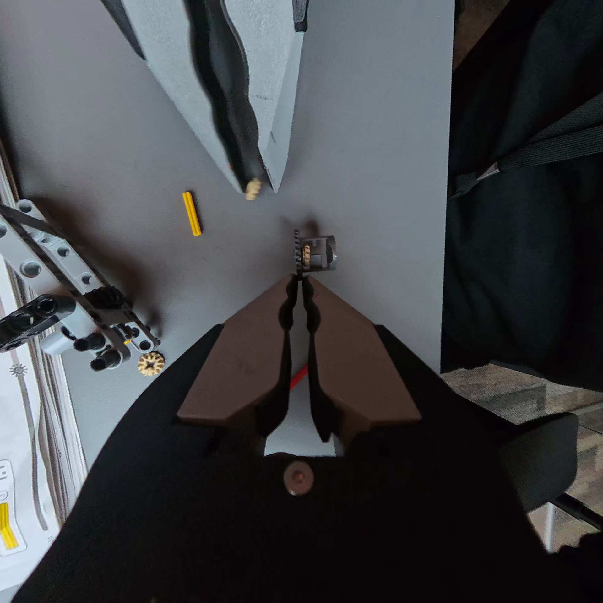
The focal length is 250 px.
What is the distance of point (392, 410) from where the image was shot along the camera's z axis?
66 millimetres

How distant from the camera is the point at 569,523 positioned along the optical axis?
1687 millimetres

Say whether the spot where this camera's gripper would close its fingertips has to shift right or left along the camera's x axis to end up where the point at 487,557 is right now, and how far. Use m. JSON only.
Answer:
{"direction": "right", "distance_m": 0.030}

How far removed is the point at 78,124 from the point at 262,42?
0.326ft

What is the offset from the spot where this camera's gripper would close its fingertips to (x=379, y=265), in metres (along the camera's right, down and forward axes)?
(0.058, -0.012, 0.037)

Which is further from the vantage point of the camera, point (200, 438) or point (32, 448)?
point (32, 448)

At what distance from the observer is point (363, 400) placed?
0.069 meters

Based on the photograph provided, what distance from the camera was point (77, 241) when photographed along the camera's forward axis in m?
0.127

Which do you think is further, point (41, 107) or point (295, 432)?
point (295, 432)

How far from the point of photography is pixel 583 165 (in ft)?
0.564

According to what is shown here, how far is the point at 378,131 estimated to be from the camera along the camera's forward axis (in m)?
0.181

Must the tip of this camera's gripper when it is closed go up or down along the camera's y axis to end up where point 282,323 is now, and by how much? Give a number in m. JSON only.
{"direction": "down", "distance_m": 0.024}

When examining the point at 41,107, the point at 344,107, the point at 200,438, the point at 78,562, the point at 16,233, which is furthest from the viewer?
the point at 344,107

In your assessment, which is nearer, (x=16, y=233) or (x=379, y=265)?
(x=16, y=233)

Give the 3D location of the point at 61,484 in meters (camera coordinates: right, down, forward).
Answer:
(-0.121, 0.092, 0.127)

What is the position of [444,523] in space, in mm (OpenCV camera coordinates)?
(25, 39, 44)

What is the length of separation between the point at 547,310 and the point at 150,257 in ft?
0.978

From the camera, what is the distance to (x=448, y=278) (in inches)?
10.19

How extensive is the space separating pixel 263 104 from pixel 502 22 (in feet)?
1.410

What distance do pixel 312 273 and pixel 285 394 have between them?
0.106m

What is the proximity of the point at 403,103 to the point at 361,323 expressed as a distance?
0.186 m

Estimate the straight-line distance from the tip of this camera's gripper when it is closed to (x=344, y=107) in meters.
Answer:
0.121

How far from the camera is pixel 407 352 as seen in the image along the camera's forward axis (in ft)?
0.276

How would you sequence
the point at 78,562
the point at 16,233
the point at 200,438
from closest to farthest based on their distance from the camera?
the point at 78,562 → the point at 200,438 → the point at 16,233

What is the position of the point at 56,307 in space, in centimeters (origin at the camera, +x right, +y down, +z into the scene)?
(-7.9, 0.2, 8.2)

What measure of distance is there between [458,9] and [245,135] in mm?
1375

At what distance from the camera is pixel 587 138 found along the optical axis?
0.531 feet
